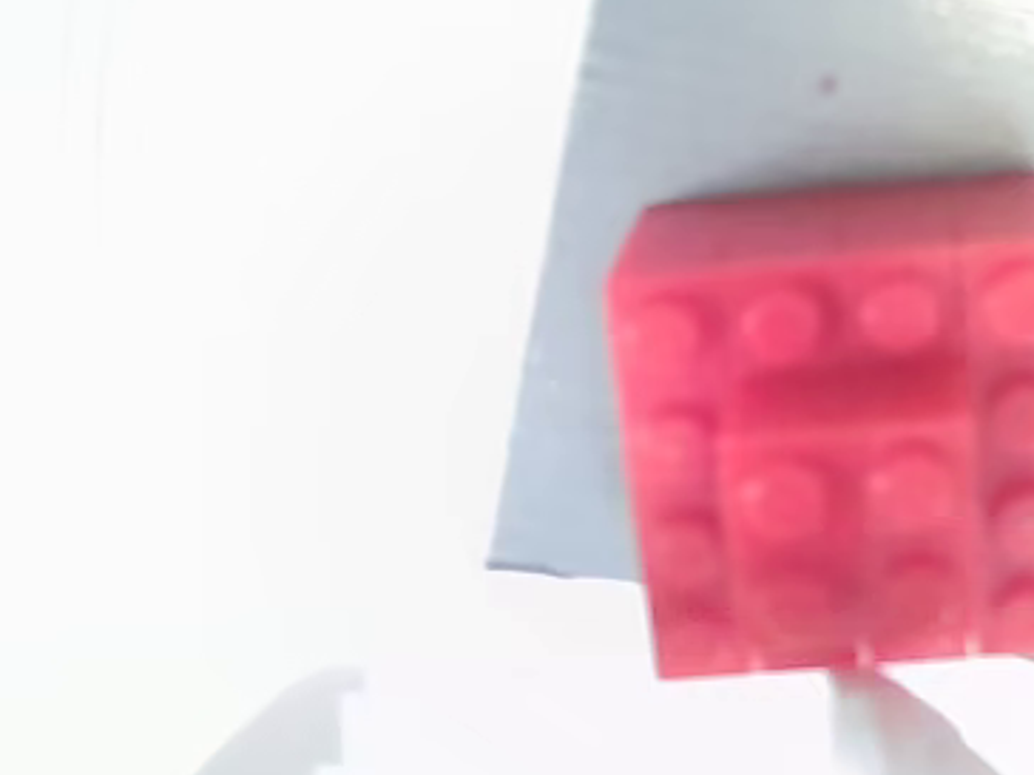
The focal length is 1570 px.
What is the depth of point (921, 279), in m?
0.104
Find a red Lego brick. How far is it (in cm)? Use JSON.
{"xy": [845, 364], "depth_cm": 10.6}
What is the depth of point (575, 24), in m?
0.118
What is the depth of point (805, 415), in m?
0.102
